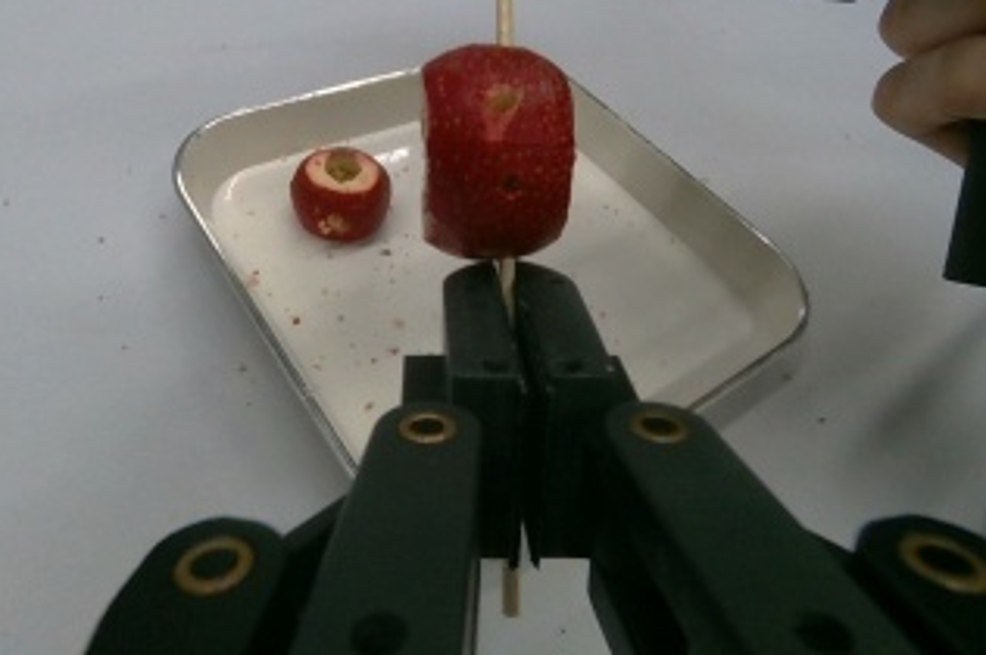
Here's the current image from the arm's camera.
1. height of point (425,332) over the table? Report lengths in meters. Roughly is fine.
It's 0.00 m up.
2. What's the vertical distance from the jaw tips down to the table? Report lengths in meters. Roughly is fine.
I'd estimate 0.06 m.
